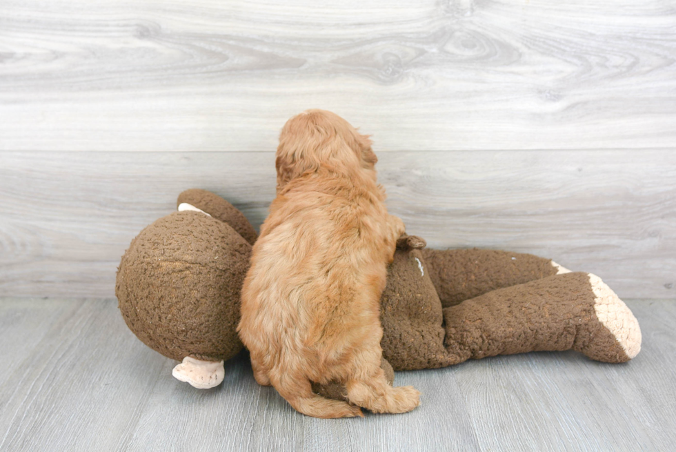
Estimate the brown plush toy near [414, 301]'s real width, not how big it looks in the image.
165mm
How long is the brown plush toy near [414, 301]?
510mm
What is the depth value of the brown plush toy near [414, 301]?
619mm
